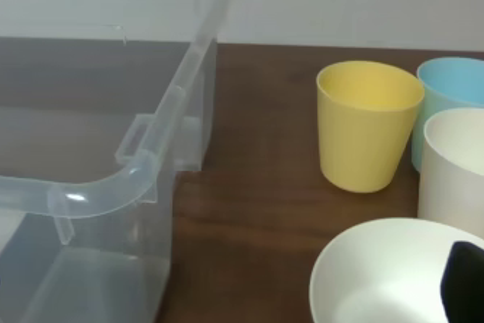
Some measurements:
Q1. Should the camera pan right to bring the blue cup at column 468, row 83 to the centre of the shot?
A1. Yes

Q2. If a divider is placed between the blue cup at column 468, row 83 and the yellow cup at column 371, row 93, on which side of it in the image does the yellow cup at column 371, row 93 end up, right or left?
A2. Left

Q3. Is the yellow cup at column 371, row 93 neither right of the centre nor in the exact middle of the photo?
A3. No

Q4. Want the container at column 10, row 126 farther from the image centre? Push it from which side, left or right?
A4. Right

